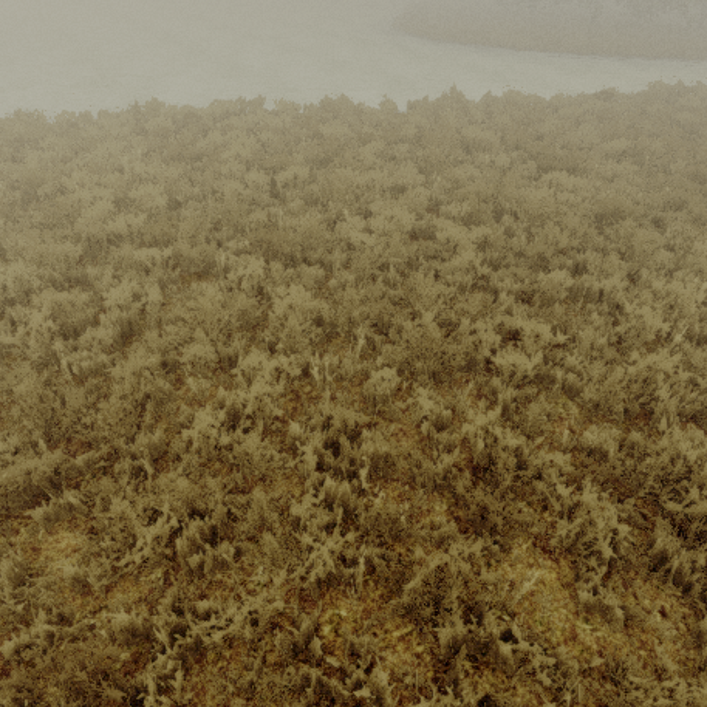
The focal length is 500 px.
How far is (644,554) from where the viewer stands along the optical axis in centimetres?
421

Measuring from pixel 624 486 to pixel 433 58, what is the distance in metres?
26.2

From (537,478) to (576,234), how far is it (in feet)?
15.3

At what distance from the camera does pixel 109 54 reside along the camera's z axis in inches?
902

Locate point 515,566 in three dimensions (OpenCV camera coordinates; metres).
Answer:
(1.30, 1.68, 4.11)

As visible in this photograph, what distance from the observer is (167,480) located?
425 centimetres

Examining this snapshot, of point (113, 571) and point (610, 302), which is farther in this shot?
point (610, 302)

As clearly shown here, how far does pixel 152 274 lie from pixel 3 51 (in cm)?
2437

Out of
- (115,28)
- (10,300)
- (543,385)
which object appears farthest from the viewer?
(115,28)

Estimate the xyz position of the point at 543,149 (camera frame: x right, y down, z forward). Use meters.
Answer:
(4.26, -4.60, 10.60)

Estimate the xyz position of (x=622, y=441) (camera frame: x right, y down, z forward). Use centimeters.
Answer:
(275, 87, 510)

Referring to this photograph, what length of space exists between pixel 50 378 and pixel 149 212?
14.1 feet

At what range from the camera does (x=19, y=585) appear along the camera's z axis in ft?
12.8

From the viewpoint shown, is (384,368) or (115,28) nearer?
(384,368)

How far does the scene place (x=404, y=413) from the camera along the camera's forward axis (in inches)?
210

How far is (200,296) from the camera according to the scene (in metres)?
6.09

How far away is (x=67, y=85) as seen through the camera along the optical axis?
17.8 metres

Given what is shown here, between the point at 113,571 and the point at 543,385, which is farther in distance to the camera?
the point at 543,385

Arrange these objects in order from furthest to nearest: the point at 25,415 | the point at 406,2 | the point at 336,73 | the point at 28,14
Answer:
the point at 406,2 > the point at 28,14 > the point at 336,73 > the point at 25,415

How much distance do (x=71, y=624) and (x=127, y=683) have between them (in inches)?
31.3

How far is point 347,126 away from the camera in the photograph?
505 inches

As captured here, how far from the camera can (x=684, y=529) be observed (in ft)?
14.4

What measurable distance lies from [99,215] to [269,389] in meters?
4.91
